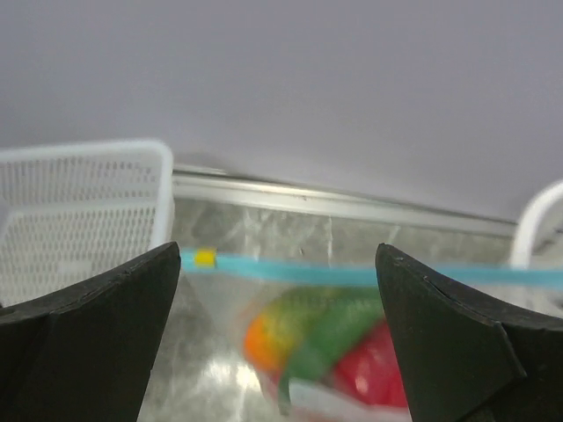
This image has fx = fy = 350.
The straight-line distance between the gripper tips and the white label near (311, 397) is 17cm.
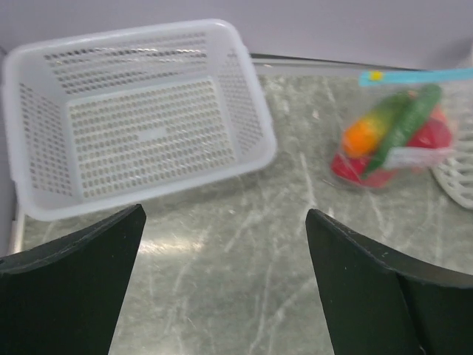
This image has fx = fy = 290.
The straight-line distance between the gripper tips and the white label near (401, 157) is 36cm.
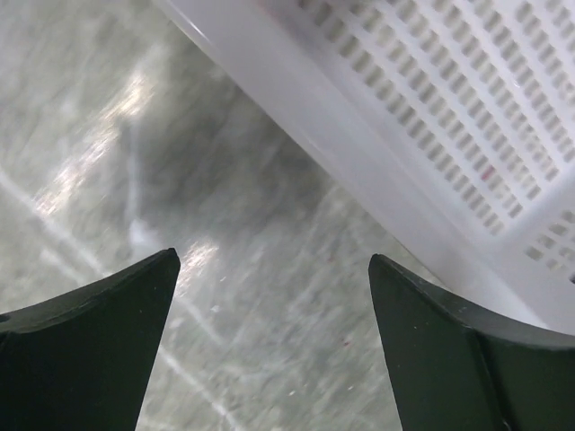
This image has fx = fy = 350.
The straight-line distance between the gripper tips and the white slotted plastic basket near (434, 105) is 12cm.
